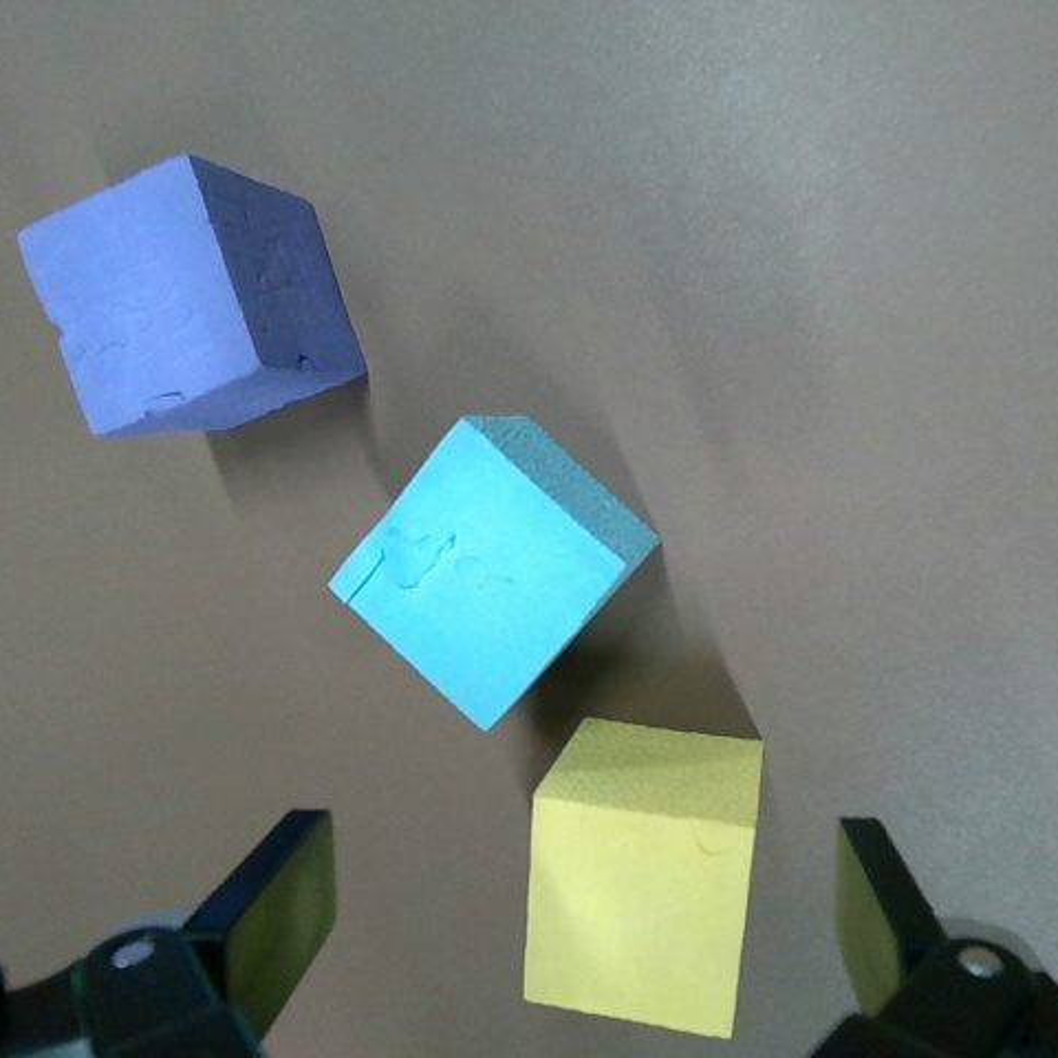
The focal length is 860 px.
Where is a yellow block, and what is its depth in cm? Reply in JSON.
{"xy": [644, 810], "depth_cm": 22.7}
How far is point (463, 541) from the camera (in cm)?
22.4
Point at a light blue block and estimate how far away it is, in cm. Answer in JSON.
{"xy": [503, 549], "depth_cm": 22.2}
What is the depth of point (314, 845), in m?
0.142
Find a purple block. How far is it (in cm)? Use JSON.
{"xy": [184, 281], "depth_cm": 22.7}
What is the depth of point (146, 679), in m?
0.317
